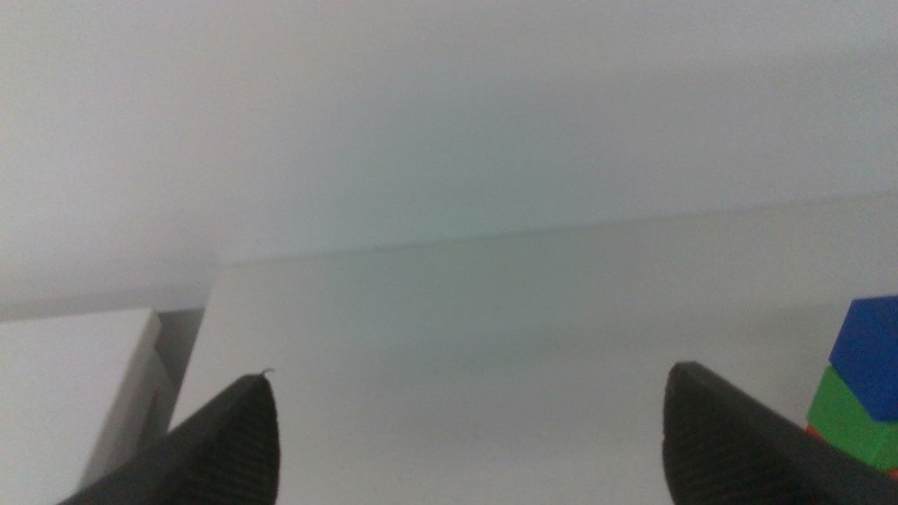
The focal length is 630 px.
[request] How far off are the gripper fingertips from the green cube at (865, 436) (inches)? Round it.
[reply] 14
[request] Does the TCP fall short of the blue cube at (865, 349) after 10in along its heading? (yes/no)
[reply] no
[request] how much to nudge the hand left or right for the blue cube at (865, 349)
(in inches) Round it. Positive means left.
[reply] -9
